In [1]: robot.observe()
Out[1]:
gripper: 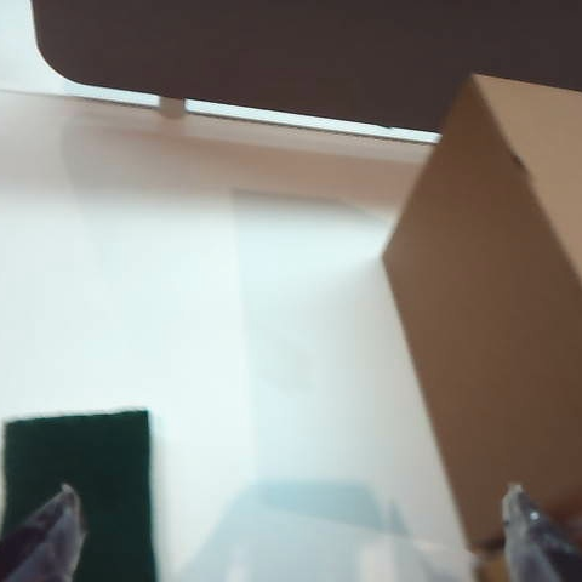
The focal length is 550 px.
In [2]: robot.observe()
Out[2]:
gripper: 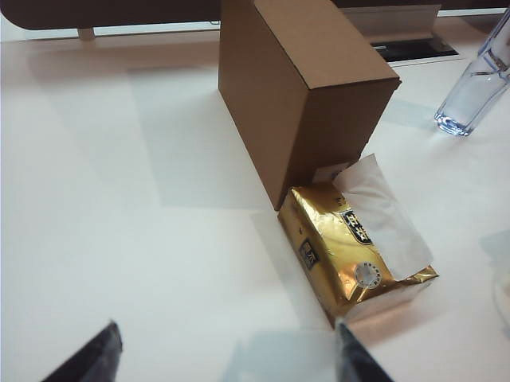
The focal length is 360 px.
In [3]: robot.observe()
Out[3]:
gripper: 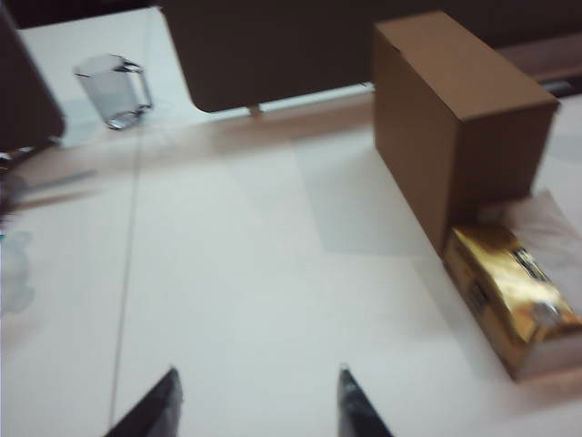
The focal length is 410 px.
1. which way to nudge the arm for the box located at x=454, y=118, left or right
right
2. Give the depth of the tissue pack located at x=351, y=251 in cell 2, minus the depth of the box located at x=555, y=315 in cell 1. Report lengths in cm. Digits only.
6.4
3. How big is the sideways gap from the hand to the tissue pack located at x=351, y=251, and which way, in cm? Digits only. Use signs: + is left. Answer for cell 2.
-8.9
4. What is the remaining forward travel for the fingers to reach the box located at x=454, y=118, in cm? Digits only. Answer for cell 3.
28.7
